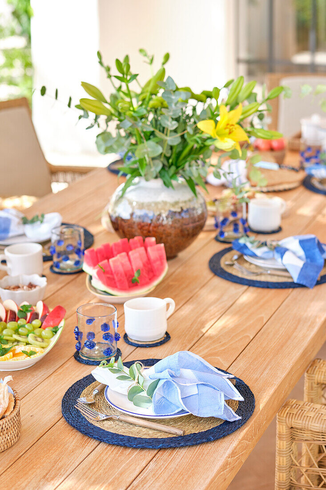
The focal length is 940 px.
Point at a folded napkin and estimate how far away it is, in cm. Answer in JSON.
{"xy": [183, 386], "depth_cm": 178.6}
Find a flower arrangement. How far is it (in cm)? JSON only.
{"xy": [175, 122], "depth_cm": 229.2}
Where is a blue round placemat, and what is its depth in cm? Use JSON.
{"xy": [154, 442], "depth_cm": 170.5}
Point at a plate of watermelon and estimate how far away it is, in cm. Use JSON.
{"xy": [125, 269], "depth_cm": 228.7}
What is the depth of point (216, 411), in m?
1.750
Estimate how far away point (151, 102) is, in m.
2.358
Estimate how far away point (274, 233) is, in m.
2.789
